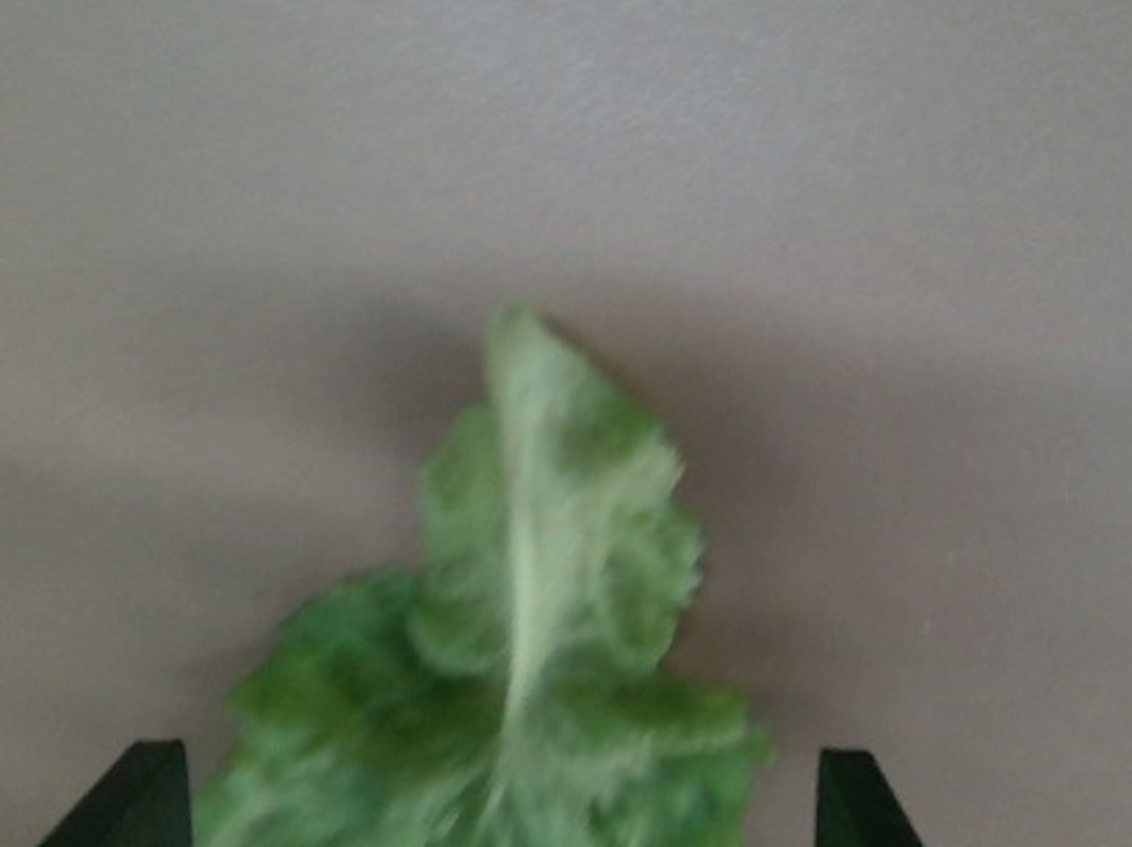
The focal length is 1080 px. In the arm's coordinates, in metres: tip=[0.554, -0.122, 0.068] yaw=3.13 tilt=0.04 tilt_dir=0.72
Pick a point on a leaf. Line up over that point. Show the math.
Leaf: at (469, 801)
Going straight down, the gripper lands at: (533, 643)
Error right in the image ≈ -0.015 m
Error up in the image ≈ -0.039 m
Image right, in the arm's axes = (cos(yaw), sin(yaw)) = (cos(3.13), sin(3.13)) = (-1.000, 0.012)
Image up, in the arm's axes = (-sin(yaw), cos(yaw)) = (-0.012, -1.000)
Move = error right · image right + error up · image up = -0.015 · (-1.000, 0.012) + (-0.039) · (-0.012, -1.000) = (0.015, 0.039) m
New position = tip + move = (0.554, -0.122) + (0.015, 0.039) = (0.569, -0.083) m
Length of the move = √(0.015² + 0.039²) = 0.042 m
Lined up before the move (within 0.02 m)? 0.042 ≥ 0.02, so no
